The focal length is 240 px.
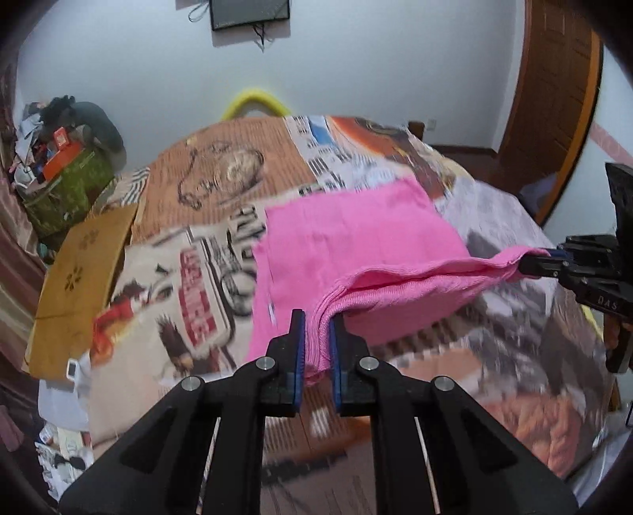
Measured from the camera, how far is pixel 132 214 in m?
0.519

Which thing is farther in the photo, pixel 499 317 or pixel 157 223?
pixel 157 223

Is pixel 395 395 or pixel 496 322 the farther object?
pixel 496 322

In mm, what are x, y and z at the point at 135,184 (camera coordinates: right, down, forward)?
(-656, -260, 672)

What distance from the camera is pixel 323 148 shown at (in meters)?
0.548

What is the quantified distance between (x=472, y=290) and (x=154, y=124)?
1617 mm

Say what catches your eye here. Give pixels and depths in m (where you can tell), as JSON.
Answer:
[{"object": "wooden door", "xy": [554, 99]}, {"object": "bed", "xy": [166, 246], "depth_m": 0.403}, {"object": "dark screen", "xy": [249, 14]}, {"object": "pink cloth", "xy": [356, 246], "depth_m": 0.282}]

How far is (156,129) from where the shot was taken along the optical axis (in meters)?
1.074

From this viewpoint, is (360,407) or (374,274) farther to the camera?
(374,274)

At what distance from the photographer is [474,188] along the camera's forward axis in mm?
378

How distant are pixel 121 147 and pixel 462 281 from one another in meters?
1.755

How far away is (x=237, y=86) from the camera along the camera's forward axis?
1.066 meters

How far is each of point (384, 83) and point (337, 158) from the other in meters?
1.238

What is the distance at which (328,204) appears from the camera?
1.134 feet

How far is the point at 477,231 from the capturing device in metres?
0.305

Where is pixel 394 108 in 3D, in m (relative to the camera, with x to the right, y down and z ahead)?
(0.523, -1.005, 1.385)

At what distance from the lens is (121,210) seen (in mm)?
536

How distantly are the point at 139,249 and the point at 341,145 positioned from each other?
52.7cm
